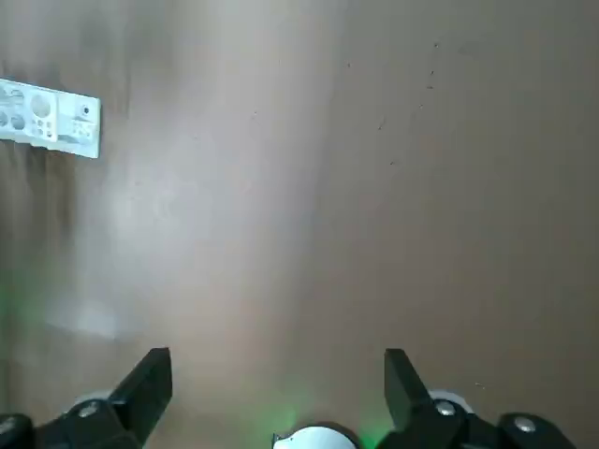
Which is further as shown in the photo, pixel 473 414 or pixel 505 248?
pixel 505 248

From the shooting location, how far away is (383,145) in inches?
21.48

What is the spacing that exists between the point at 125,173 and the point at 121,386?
58.4 cm

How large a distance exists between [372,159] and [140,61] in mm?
397

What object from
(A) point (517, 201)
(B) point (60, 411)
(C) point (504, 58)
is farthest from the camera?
(B) point (60, 411)

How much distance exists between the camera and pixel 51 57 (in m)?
0.592

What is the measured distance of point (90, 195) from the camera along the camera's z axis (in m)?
0.642

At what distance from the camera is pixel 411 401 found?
0.347ft

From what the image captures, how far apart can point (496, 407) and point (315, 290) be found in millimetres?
371

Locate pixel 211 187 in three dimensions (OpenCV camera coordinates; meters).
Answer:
(-0.149, -0.065, 0.604)

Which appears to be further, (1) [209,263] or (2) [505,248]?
(1) [209,263]

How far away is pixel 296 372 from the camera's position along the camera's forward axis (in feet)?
2.179

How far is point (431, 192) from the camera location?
55.1 cm

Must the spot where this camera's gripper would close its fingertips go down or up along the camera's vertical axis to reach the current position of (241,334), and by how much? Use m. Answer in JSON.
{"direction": "down", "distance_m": 0.144}

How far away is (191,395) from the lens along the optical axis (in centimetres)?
71.3

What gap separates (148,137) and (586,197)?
67.8cm

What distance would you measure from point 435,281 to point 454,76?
31.0 cm

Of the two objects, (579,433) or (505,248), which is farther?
(579,433)

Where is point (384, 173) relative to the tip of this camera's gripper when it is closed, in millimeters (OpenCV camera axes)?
(136, -135, 399)

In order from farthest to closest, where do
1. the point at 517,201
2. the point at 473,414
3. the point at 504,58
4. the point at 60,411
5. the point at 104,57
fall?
the point at 60,411
the point at 104,57
the point at 517,201
the point at 504,58
the point at 473,414

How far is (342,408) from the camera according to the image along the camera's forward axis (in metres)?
0.667

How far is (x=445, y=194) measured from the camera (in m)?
0.548

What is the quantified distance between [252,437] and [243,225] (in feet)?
1.423

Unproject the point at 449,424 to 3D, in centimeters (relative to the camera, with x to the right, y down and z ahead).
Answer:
(3.7, 5.0, 9.0)

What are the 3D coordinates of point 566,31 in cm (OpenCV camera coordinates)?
(35.0, -25.7, 47.5)

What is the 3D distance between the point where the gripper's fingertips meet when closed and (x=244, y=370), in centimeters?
57.6

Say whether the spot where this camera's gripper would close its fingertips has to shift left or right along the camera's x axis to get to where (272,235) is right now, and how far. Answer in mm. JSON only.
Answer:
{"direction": "left", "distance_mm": 38}
